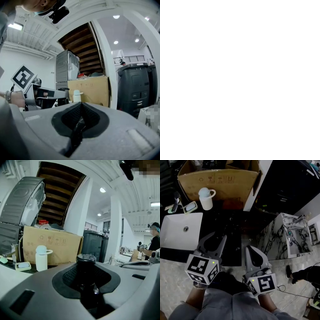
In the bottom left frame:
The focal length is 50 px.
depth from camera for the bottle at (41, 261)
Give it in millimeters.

276 mm

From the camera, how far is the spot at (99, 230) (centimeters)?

738.2 cm

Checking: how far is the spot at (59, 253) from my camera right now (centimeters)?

42.4 cm

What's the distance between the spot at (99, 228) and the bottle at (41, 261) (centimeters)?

818.0 cm

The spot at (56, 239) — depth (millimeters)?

385 mm

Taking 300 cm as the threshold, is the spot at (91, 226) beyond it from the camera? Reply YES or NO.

YES

